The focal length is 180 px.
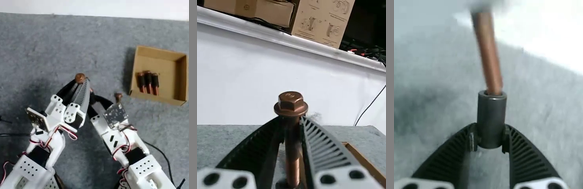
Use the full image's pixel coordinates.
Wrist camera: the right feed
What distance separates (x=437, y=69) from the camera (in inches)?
13.23

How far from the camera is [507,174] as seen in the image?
196mm

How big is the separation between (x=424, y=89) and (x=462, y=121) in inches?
3.46

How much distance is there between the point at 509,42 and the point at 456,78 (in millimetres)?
212

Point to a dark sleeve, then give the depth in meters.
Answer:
(491, 118), 0.117 meters

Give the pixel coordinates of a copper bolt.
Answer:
(489, 51)

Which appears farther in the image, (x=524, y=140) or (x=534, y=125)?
(x=534, y=125)

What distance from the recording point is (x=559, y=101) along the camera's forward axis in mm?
304

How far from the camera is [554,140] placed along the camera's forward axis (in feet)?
0.785

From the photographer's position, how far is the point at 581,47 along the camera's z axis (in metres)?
0.381

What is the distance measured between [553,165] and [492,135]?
0.131m

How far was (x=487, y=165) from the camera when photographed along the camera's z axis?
0.203m

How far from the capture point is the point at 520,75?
0.354 metres

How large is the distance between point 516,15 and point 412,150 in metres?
0.378

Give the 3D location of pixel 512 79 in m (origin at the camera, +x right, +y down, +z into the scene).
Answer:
(0.046, -0.028, 0.338)

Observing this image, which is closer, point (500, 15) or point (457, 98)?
point (457, 98)

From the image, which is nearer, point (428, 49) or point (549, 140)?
point (549, 140)

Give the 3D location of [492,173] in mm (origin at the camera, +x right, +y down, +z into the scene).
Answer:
(4, 87, 196)

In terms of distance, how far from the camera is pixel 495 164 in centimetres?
20.4
